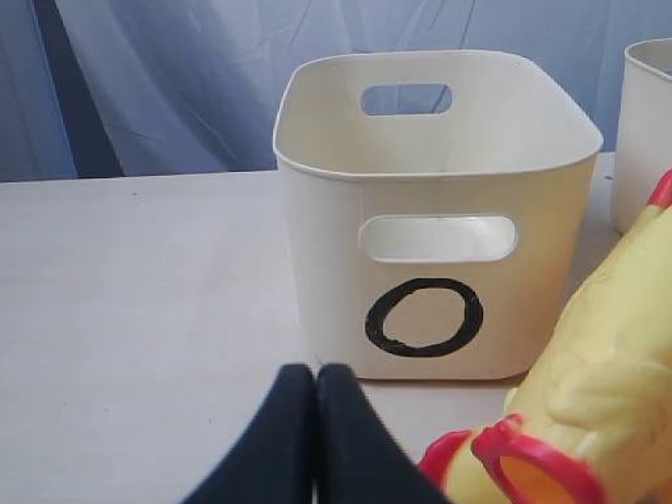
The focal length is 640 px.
<question>distance from camera to point (234, 68)?</question>
<answer>0.877 meters</answer>
<question>Point (85, 373) and point (529, 399): which is further from the camera?</question>
<answer>Point (85, 373)</answer>
<question>From the camera, how far is point (172, 150)?</question>
<answer>0.939 meters</answer>
<question>Okay, point (595, 28) versus point (109, 404): which one's closer to the camera?</question>
<answer>Point (109, 404)</answer>
<question>Please report the distance between the lens and point (486, 63).</question>
<answer>0.525 meters</answer>
